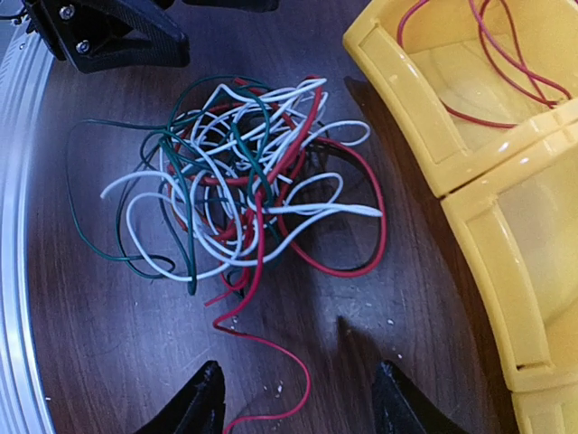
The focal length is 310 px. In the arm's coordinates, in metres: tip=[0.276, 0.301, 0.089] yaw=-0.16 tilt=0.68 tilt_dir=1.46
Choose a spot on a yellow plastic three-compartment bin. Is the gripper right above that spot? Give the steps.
Yellow plastic three-compartment bin: at (504, 184)
Spot straight below the gripper: (303, 345)
Error right in the image ≈ 0.098 m
Error up in the image ≈ 0.072 m
Image right, in the arm's axes = (cos(yaw), sin(yaw)) = (cos(-0.16), sin(-0.16)) = (0.987, -0.159)
Image up, in the arm's axes = (-sin(yaw), cos(yaw)) = (0.159, 0.987)
Move = error right · image right + error up · image up = 0.098 · (0.987, -0.159) + 0.072 · (0.159, 0.987) = (0.108, 0.055) m
Goal = tip + move = (0.276, 0.301) + (0.108, 0.055) = (0.384, 0.356) m
Distance to move = √(0.108² + 0.055²) = 0.121 m
Lined up (within 0.02 m)? 0.121 ≥ 0.02, so no
